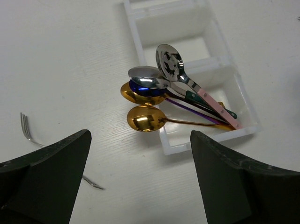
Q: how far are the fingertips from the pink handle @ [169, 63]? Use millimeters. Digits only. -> 141
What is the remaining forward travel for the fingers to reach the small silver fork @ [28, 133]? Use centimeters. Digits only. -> 10.2
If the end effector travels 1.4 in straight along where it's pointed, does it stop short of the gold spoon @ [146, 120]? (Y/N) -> Y
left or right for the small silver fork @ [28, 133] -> left
